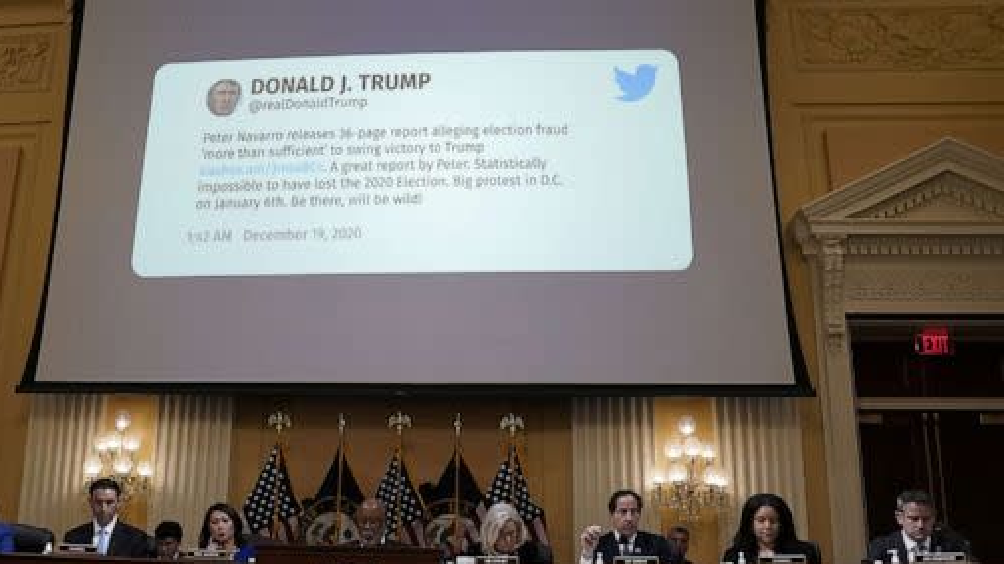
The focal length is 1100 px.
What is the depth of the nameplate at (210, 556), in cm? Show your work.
Edges: (179, 555), (234, 557)
Physical size ≈ 24.1 cm
Size in the image = √((234 - 179)² + (557 - 555)²) = 55 px
Depth = focal length · physical size / size in the image = 1100 · 24.1 / 55 = 482.0 cm
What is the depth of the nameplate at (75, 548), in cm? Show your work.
Edges: (56, 547), (97, 550)
Physical size ≈ 18.6 cm
Size in the image = √((97 - 56)² + (550 - 547)²) = 41 px
Depth = focal length · physical size / size in the image = 1100 · 18.6 / 41 = 499.0 cm
